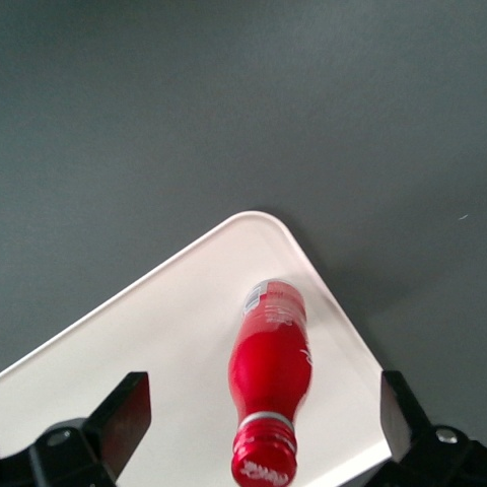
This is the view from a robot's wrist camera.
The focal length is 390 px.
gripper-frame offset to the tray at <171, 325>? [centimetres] 9.1 centimetres left, 4.2 centimetres down, 18.3 centimetres forward.
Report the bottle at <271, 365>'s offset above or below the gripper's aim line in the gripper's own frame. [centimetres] 2.0 centimetres down.
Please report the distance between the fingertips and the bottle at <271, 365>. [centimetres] 5.9 centimetres.
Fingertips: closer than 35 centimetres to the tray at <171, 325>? Yes.
